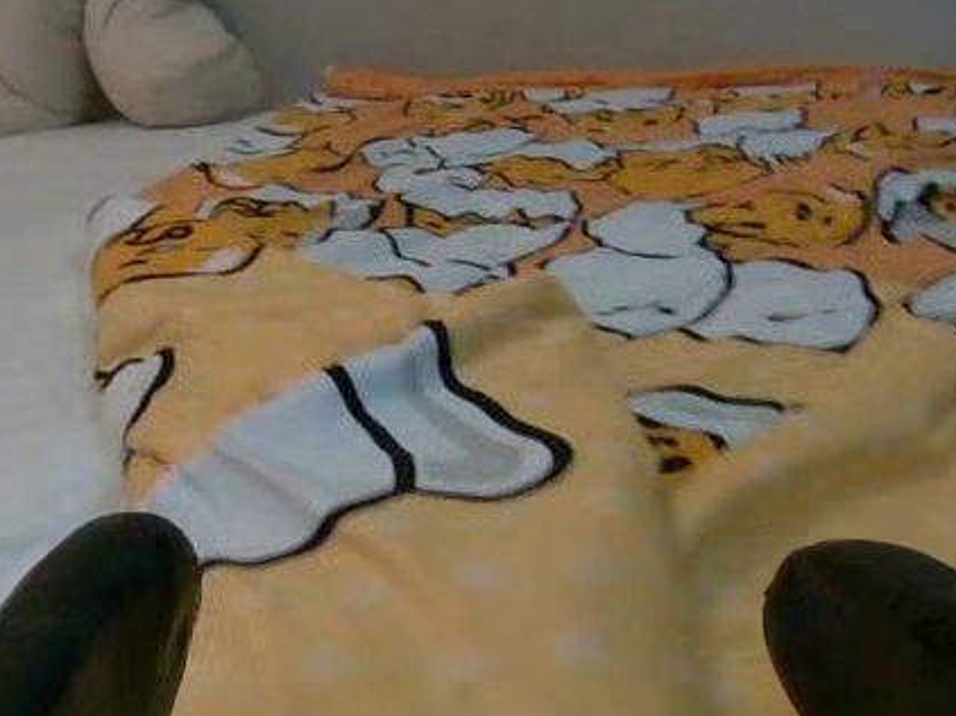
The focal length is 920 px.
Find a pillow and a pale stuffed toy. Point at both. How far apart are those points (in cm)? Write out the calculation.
Pillow: pixel (171, 69), depth ~ 108.3 cm
Pale stuffed toy: pixel (71, 30), depth ~ 113.9 cm
Offset across the image ~ 15.9 cm
Depth offset = 113.9 - 108.3 = 5.6 cm
Straight-line distance = sqrt(offset across the image**2 + depth offset**2) = sqrt(15.9**2 + 5.6**2) = 16.9 cm
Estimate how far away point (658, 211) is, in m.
0.65
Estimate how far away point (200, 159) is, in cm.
93.3
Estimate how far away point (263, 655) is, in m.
0.21
